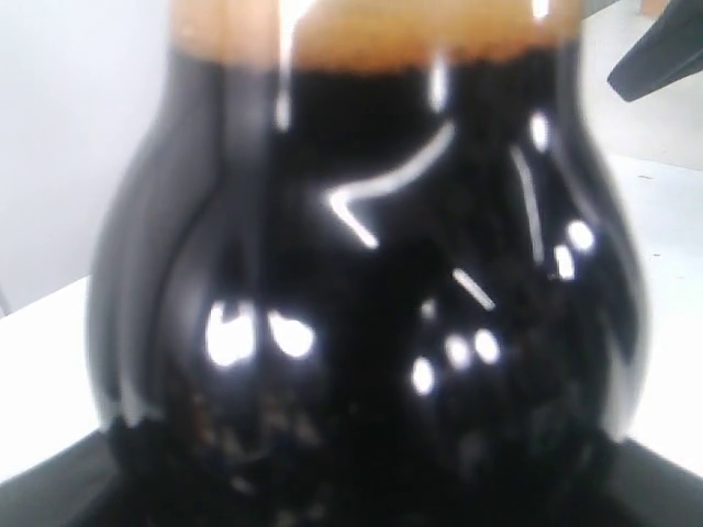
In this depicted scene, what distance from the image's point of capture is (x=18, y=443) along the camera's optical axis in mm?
356

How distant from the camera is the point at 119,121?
79.7cm

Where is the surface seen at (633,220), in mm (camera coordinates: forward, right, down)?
(524, 273, -18)

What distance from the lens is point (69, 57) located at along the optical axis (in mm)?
702

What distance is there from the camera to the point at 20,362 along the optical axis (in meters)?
0.421

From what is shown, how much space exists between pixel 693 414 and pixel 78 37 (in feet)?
2.483

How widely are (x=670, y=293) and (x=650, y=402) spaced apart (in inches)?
4.69

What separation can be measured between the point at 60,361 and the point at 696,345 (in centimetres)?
46.6

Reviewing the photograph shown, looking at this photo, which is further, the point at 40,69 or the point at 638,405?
the point at 40,69

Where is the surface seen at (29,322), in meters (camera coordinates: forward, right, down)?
(0.465, -0.273, 0.071)

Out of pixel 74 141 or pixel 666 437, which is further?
pixel 74 141

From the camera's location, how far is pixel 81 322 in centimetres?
46.5

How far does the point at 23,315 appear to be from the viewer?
47.3 centimetres

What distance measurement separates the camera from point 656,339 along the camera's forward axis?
15.22 inches

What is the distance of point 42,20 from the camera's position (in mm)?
660

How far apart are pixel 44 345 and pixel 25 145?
0.426 m

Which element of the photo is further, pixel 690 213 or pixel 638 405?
pixel 690 213
